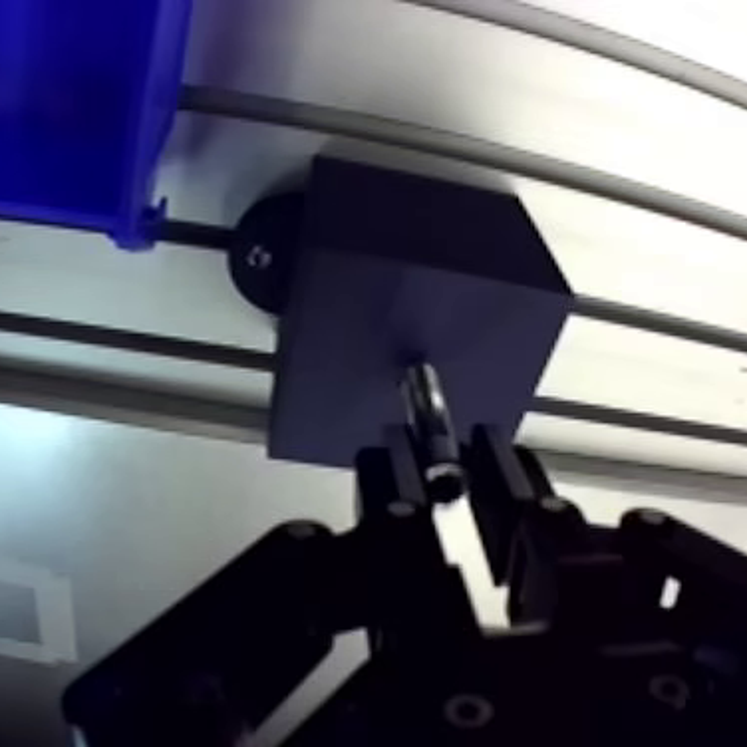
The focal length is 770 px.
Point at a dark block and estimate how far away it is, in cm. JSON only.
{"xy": [430, 283], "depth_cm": 19.9}
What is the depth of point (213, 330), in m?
0.290
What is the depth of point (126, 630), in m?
0.392
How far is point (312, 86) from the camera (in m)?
0.234
